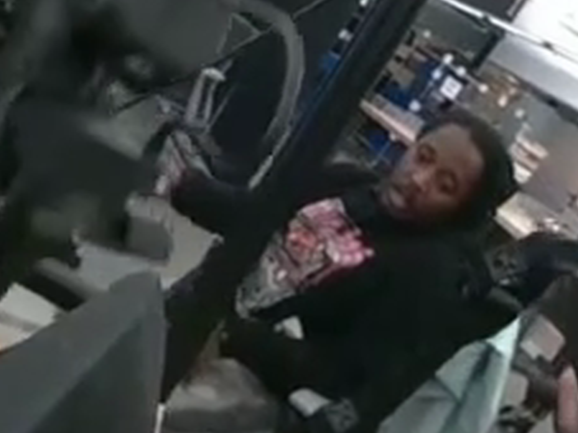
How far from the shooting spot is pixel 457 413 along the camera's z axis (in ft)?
4.657

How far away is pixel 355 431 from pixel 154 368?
0.927m

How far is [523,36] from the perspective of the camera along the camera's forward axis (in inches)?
211.93

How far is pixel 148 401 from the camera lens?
10.1 cm

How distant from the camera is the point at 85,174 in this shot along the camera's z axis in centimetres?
36.8

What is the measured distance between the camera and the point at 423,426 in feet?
4.722

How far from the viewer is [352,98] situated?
31.91 inches

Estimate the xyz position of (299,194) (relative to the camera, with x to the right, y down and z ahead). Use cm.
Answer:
(1.0, -2.3, 83.7)

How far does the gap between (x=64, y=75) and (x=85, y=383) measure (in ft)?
1.069

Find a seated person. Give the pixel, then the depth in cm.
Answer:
(362,261), 156.9 cm

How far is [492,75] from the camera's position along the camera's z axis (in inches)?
214.67

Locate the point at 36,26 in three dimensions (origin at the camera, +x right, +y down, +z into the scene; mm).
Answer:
(-119, -90, 382)

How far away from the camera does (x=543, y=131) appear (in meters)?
5.377
